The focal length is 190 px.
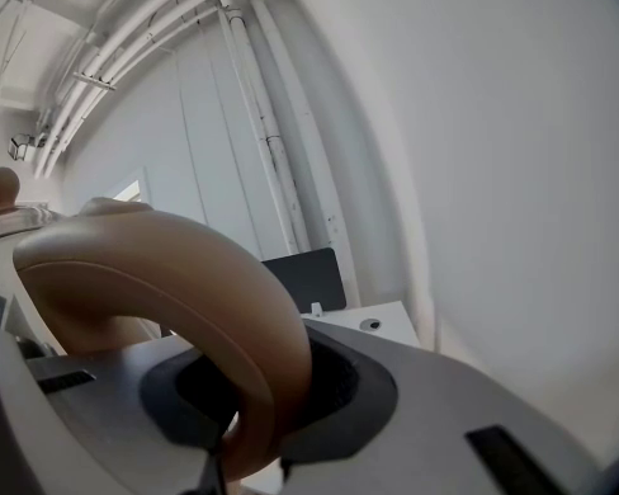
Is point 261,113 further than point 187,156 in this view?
No

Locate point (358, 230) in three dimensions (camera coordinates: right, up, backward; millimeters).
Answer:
(239, 81, -937)

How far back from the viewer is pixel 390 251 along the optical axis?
0.938 metres

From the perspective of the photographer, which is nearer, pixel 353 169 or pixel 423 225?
pixel 423 225

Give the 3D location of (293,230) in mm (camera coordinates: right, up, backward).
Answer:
(-73, 79, -886)

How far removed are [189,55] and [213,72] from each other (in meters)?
0.369

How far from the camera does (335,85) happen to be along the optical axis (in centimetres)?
80.4

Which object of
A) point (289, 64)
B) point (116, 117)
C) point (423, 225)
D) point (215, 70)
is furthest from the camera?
point (116, 117)

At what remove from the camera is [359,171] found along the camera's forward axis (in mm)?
882

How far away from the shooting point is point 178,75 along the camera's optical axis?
0.853 metres

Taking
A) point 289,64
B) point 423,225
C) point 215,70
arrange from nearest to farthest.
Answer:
point 423,225 < point 289,64 < point 215,70

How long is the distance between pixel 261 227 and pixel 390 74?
0.857 metres

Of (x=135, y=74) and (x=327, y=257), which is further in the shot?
(x=135, y=74)

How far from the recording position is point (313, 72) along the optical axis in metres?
0.796

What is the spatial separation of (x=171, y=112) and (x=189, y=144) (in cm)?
34.3

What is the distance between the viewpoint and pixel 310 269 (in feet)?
2.277

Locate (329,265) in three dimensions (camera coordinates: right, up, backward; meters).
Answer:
(0.069, -0.065, -0.680)

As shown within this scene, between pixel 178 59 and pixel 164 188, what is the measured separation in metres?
1.054

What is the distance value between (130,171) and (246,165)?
1.112m

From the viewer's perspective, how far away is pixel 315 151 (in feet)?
2.631

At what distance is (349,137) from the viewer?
2.802 feet

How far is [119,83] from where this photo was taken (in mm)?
832

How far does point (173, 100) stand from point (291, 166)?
1048 mm
